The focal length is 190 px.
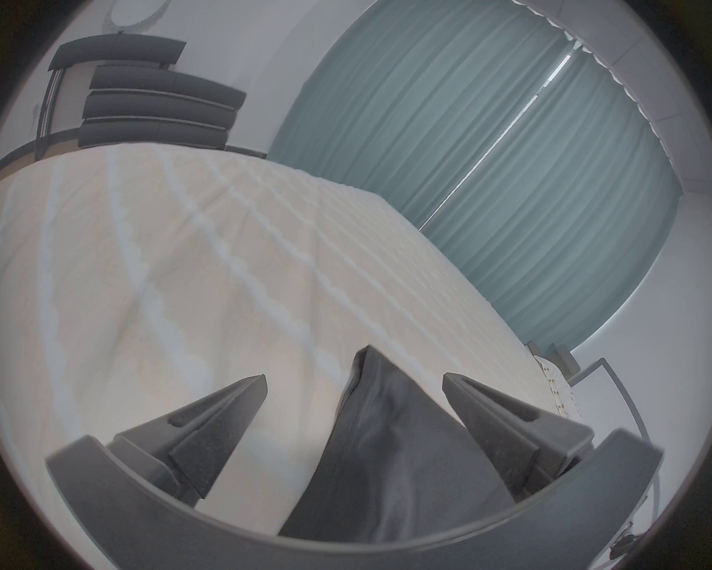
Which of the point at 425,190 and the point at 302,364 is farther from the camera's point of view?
the point at 425,190

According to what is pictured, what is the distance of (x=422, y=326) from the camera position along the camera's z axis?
28.2 centimetres

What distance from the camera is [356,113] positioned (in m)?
1.26

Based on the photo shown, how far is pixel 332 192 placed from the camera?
1.729 feet

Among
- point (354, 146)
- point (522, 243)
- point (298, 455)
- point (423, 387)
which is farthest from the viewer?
point (354, 146)

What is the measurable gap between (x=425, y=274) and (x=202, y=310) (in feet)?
1.58

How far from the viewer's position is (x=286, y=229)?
0.788ft

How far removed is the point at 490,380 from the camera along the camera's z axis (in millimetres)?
302

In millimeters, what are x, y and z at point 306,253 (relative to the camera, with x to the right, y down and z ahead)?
(-60, -38, 231)

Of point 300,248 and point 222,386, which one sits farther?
point 300,248

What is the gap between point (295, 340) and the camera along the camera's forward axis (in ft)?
0.46

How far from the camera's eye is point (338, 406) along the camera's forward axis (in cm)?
12.2

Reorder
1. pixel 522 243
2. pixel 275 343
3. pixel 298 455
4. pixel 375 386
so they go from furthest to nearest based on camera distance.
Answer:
1. pixel 522 243
2. pixel 375 386
3. pixel 275 343
4. pixel 298 455

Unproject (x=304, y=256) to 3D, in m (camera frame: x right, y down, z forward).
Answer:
(-0.060, -0.034, 0.223)

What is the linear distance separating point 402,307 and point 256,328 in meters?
0.21

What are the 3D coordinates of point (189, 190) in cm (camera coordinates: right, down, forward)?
(-19.7, -11.3, 16.9)

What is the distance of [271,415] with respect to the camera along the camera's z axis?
0.09 metres

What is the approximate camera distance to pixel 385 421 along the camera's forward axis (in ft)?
0.43

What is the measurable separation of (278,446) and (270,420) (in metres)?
0.02

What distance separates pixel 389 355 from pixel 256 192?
29.6 centimetres

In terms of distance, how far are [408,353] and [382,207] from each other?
2.519 ft

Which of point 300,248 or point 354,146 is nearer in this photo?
point 300,248

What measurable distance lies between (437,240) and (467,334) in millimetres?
1089
